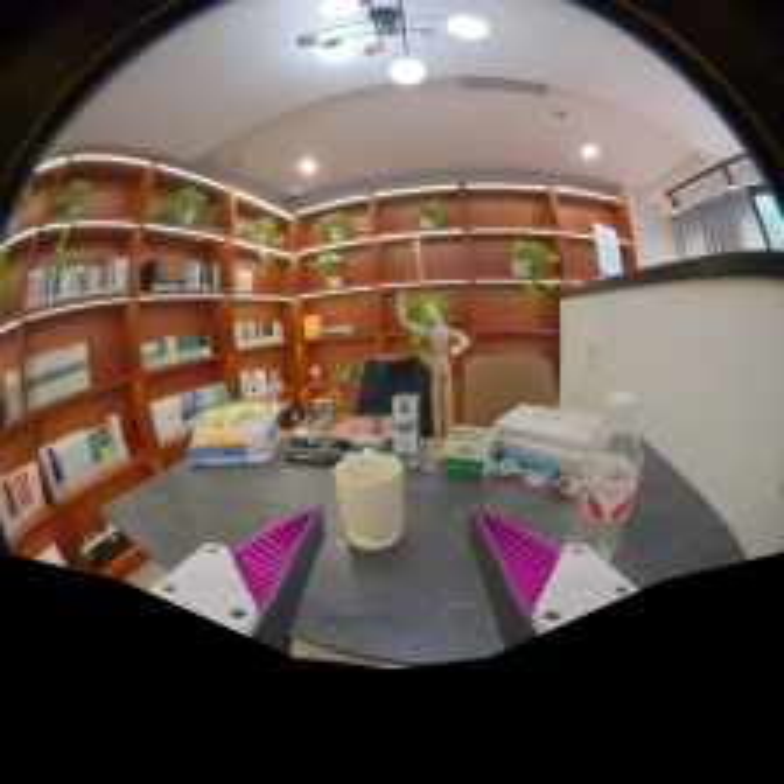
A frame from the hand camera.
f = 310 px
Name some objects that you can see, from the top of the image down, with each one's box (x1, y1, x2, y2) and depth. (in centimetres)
wooden bookshelf: [0, 150, 637, 570], 260.9 cm
green potted plant: [154, 189, 217, 228], 127.8 cm
green potted plant: [416, 200, 448, 231], 217.7 cm
green potted plant: [315, 214, 354, 242], 234.1 cm
green potted plant: [248, 217, 276, 245], 209.8 cm
green potted plant: [508, 238, 560, 301], 208.2 cm
green potted plant: [312, 252, 346, 287], 244.8 cm
wooden mannequin figure: [399, 290, 469, 462], 65.6 cm
beige chair: [462, 354, 556, 427], 115.2 cm
black chair: [354, 354, 434, 438], 130.2 cm
green potted plant: [326, 360, 357, 406], 265.7 cm
clear plastic water bottle: [567, 392, 644, 560], 21.8 cm
green and white box: [392, 392, 420, 455], 65.4 cm
green and white box: [444, 427, 497, 480], 54.6 cm
cream mug: [332, 452, 406, 550], 34.6 cm

